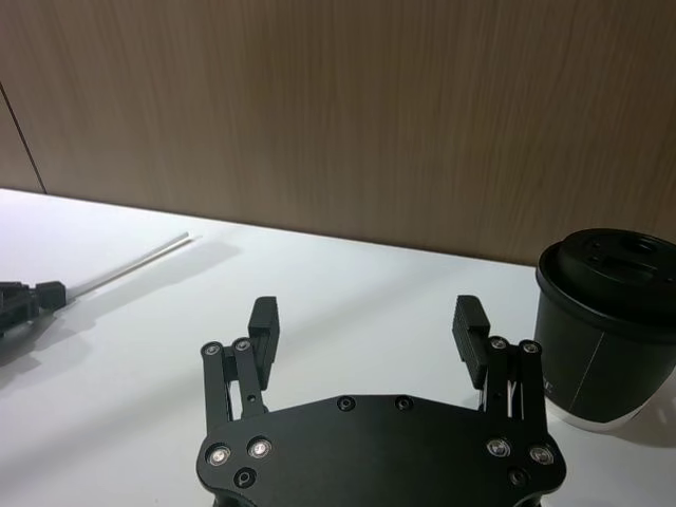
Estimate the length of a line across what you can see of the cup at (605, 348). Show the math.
Real size ~ 11.7 cm
Opposite edges: (605, 228), (605, 427)
Size in the image = 427 - 228 = 199 px
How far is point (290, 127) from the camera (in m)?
0.421
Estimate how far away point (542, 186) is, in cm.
36.9
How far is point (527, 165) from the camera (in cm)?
36.4
